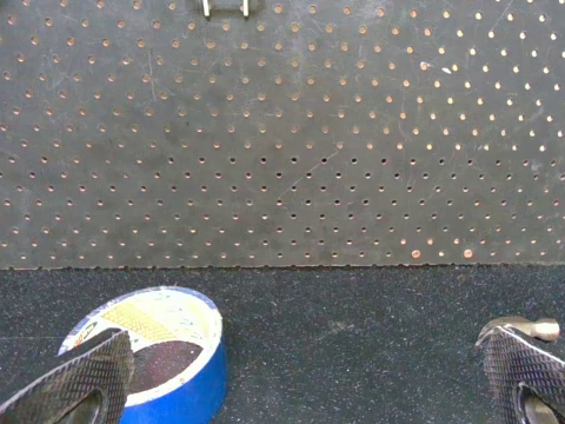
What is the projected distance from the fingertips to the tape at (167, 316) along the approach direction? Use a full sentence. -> Projected onto the approach axis, the distance from the fingertips to the tape at (167, 316) comes to 0.130 m.
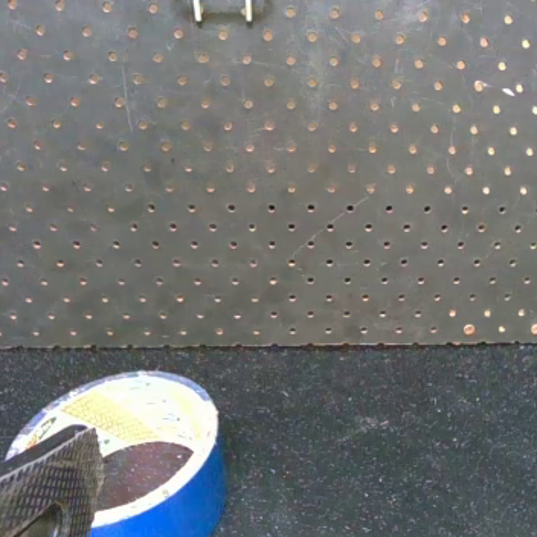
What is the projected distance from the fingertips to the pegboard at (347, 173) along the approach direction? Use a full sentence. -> Projected onto the approach axis, the distance from the fingertips to the pegboard at (347, 173) comes to 0.239 m.
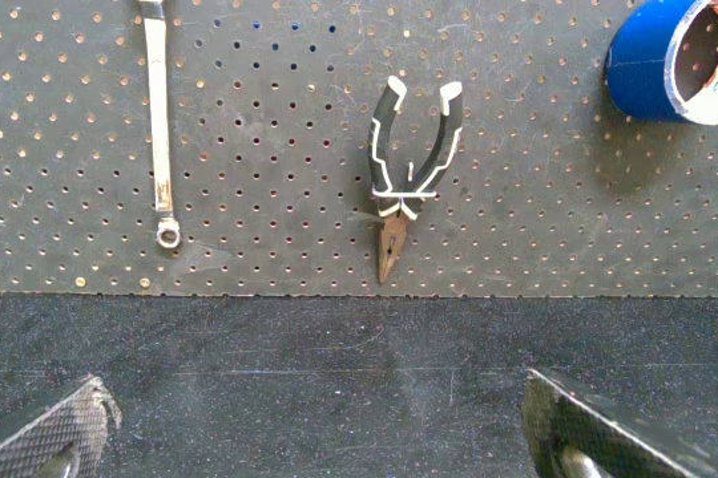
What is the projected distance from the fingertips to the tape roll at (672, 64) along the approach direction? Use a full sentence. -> Projected onto the approach axis, the distance from the fingertips to the tape roll at (672, 64) comes to 0.230 m.
